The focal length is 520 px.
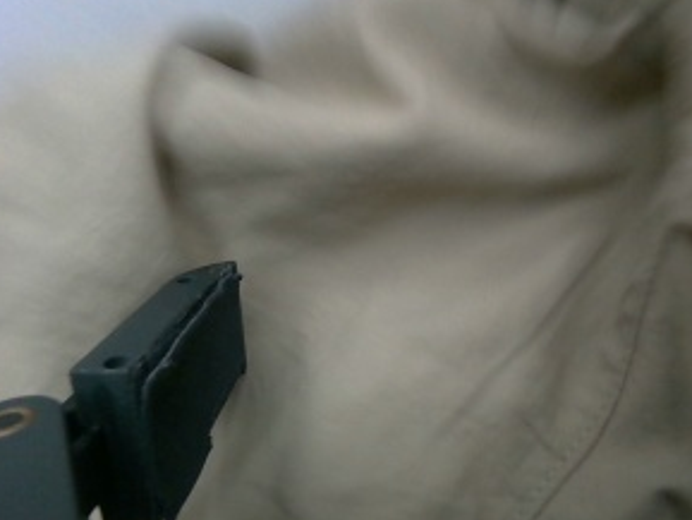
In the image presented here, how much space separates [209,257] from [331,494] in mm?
62

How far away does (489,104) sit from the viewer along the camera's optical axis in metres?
0.124

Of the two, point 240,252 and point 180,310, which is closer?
point 180,310

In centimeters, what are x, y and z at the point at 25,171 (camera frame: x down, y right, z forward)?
(-2.0, -7.3, 12.7)

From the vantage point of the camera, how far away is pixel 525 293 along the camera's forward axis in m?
0.115

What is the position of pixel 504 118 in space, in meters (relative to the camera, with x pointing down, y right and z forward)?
(-0.035, 0.039, 0.124)

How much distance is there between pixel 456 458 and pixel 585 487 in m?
0.025

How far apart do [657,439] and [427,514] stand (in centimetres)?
4.5

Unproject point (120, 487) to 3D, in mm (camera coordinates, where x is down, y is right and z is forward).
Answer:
(31, -30, 74)

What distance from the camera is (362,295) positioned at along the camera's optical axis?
4.76 inches

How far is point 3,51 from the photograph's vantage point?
6.02 inches

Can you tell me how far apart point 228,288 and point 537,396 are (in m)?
0.067

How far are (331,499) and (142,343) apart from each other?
1.95 inches

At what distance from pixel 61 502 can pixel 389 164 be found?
8.6cm

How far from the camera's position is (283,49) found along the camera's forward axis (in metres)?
0.134

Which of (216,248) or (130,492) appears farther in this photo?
(216,248)

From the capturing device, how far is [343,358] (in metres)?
0.111

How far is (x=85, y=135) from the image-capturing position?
0.126m

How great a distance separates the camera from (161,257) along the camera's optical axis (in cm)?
12.2

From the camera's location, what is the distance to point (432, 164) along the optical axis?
4.66 inches
